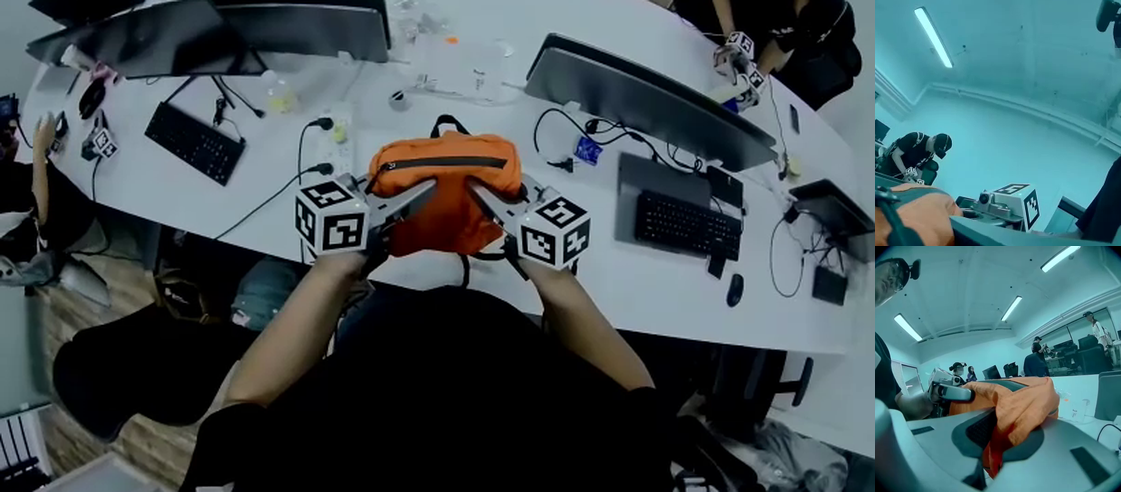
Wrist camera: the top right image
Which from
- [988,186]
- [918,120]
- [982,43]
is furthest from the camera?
[918,120]

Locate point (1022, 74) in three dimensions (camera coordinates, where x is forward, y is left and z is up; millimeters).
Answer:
(2739, -474, 898)

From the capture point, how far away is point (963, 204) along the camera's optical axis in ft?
4.27

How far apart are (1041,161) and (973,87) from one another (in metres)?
2.02

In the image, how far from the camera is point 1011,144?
8.327 feet

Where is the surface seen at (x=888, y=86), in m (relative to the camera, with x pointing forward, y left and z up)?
(2.372, 2.274, 0.948)

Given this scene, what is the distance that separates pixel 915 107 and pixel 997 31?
250.2 centimetres

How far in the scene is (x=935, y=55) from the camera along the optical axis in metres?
2.66

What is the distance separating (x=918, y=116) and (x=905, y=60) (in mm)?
1365

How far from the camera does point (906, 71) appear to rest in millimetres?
2680

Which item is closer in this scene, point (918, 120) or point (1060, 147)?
point (1060, 147)

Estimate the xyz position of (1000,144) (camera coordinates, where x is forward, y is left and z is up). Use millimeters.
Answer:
(2534, -49, -375)

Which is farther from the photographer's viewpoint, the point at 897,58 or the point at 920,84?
the point at 920,84

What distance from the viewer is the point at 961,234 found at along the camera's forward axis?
0.217 feet

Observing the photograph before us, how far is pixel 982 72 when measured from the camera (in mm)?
2952

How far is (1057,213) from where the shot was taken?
2.00m

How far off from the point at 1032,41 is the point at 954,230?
2.59 metres

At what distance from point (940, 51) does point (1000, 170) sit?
7.569ft

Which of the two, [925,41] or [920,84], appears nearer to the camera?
[925,41]

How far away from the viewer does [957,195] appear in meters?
2.03

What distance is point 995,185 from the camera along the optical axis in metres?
2.15

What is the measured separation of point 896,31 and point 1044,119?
11.067 feet

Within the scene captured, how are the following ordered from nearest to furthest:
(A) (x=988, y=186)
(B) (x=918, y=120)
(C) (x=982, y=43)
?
1. (A) (x=988, y=186)
2. (C) (x=982, y=43)
3. (B) (x=918, y=120)
